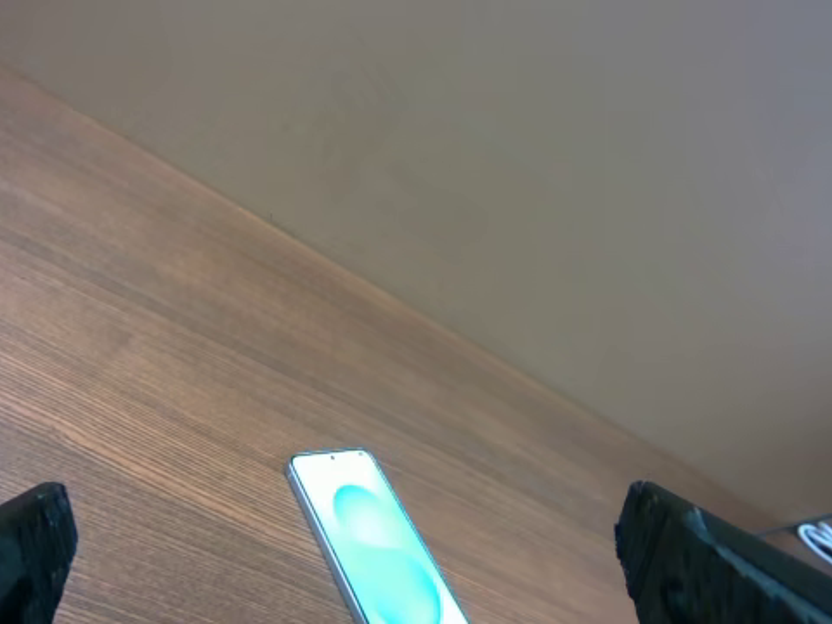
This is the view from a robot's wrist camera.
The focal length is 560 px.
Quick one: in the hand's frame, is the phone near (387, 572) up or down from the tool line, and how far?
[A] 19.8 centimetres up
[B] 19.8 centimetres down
B
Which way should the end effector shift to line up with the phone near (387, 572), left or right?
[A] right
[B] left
A
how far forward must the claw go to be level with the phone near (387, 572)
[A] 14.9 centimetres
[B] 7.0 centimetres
A
